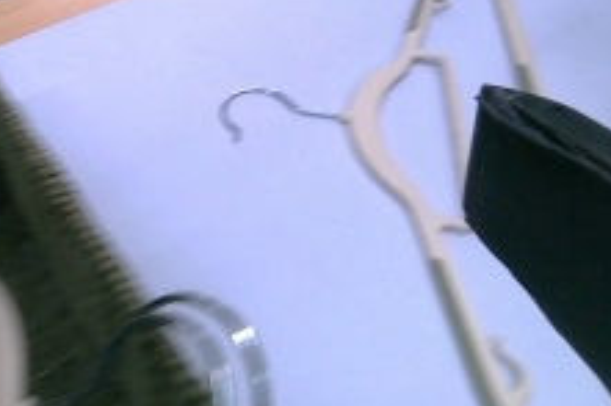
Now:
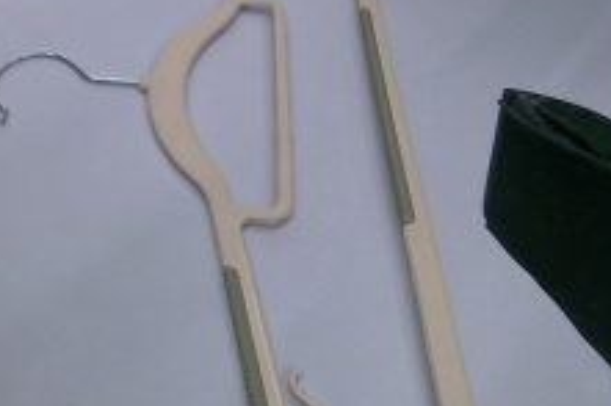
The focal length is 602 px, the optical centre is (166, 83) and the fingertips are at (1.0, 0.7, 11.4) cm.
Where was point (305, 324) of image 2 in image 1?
[501, 306]
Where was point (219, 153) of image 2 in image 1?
[413, 174]
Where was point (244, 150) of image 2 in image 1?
[433, 173]
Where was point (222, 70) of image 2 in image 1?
[405, 109]
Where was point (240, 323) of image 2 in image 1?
[450, 302]
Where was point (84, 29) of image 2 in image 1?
[285, 72]
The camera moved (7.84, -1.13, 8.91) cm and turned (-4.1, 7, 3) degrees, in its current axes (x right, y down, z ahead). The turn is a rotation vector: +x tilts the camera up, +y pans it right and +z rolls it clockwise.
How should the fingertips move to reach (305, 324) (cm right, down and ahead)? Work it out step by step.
In image 1: (501, 306)
Lens distortion: small
Corrected for the turn = (501, 306) rotated by (4.1, -7, -3) degrees = (413, 233)
Parallax in x = 413 - 305 = 108 px
Pixels from centre = 413 - 166 = 247 px
Depth = (focal length * move right - pixels from centre * move ahead) / parallax = (602 * 7.84 - 247 * 8.91) / 108 = (4719.68 - 2200.77) / 108 = 2518.91 / 108 = 23.3 cm
Right of the camera = (x - centre x) * depth / focal length = (305 - 166) * 23.3 / 602 = 5.4 cm
Down from the camera = (y - centre y) * depth / focal length = (324 - 83) * 23.3 / 602 = 9.3 cm
From the fingertips = (right, down, depth) - fingertips = (5.4, 9.3, 23.3) - (1.0, 0.7, 11.4) = (4.4, 8.6, 11.9) cm
Would the fingertips close on that exact spot? no
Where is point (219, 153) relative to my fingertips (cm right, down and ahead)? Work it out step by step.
In image 1: (413, 174)
Lens distortion: small
Corrected for the turn = (413, 174) rotated by (4.1, -7, -3) degrees = (332, 117)
Parallax in x = 332 - 219 = 113 px
Pixels from centre = 332 - 166 = 166 px
Depth = (focal length * move right - pixels from centre * move ahead) / parallax = (602 * 7.84 - 166 * 8.91) / 113 = (4719.68 - 1479.06) / 113 = 3240.62 / 113 = 28.7 cm
Right of the camera = (x - centre x) * depth / focal length = (219 - 166) * 28.7 / 602 = 2.5 cm
Down from the camera = (y - centre y) * depth / focal length = (153 - 83) * 28.7 / 602 = 3.3 cm
From the fingertips = (right, down, depth) - fingertips = (2.5, 3.3, 28.7) - (1.0, 0.7, 11.4) = (1.5, 2.6, 17.3) cm
Would the fingertips close on that exact spot? no
